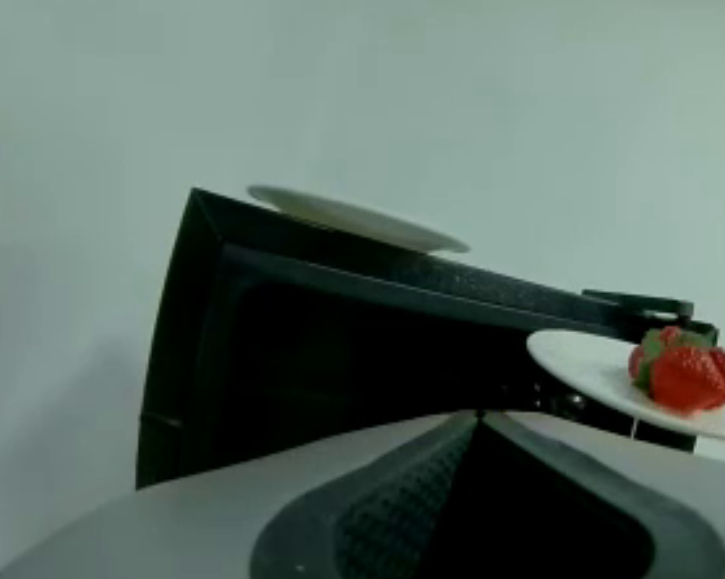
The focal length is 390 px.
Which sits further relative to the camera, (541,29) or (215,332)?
(541,29)

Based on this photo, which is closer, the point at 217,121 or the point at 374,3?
the point at 217,121

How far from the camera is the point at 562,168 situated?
0.91m

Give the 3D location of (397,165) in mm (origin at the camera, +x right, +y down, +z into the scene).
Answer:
(82, -316, 976)

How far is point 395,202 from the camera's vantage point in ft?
3.24

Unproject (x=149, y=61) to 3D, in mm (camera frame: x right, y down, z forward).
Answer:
(-351, -334, 547)

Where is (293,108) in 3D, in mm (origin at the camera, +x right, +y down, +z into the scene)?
(-190, -446, 944)

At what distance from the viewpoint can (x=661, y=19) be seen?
797mm

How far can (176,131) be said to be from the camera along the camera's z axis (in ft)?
2.21

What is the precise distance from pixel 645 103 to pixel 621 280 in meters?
0.54

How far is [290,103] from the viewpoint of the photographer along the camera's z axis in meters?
0.94

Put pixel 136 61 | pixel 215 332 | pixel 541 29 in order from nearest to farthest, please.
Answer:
1. pixel 215 332
2. pixel 136 61
3. pixel 541 29

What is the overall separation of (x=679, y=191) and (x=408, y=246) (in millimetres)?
1111

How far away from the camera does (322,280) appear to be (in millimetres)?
212

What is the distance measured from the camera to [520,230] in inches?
37.51

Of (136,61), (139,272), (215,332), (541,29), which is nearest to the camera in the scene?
(215,332)

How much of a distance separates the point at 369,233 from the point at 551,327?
0.493 ft

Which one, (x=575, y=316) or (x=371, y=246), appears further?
(x=575, y=316)

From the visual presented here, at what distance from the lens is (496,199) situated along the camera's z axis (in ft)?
3.12

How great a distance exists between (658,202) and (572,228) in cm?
28.9

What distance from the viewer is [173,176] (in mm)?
711

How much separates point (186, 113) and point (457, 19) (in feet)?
2.47

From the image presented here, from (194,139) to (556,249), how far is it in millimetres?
886
